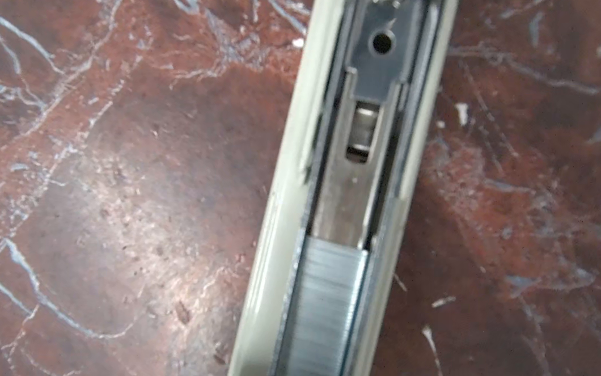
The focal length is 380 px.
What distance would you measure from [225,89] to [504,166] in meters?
0.074

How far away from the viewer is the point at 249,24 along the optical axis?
9.9cm

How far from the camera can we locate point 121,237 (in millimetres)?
106

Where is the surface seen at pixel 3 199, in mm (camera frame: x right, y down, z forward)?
(-87, 3, 106)

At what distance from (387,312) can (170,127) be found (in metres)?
0.075

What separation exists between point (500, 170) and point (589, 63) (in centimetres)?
3.1

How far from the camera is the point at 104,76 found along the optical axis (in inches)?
3.99

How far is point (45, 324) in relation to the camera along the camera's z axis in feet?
0.359

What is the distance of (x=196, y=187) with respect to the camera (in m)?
0.104

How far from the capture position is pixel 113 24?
100mm

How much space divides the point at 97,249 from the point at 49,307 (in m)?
0.023

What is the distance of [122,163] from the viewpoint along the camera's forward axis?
10.4cm

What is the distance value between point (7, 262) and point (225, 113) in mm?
77

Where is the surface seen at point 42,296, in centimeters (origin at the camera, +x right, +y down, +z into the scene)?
(-7.7, 3.0, 10.9)

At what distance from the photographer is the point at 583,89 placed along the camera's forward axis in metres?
0.098

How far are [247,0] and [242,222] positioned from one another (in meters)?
0.055

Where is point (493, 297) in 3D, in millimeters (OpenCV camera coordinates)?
(50, 27, 103)

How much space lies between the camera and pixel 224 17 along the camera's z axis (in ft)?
0.324
